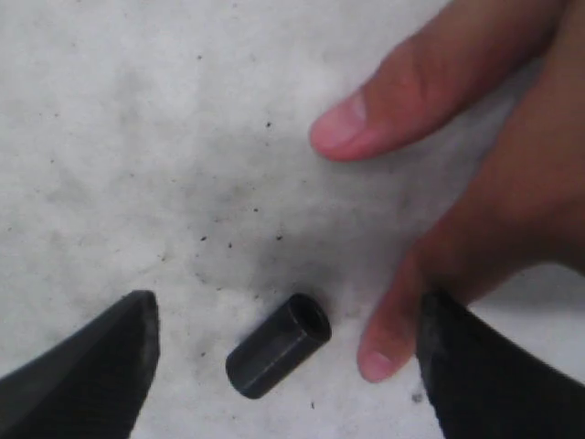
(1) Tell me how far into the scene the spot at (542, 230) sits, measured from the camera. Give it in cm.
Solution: approximately 9.6 cm
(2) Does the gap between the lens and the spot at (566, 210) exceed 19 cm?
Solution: no
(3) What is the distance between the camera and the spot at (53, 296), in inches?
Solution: approximately 6.1 in
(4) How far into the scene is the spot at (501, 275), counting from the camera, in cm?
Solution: approximately 11.1 cm
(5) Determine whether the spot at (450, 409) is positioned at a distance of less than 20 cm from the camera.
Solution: yes
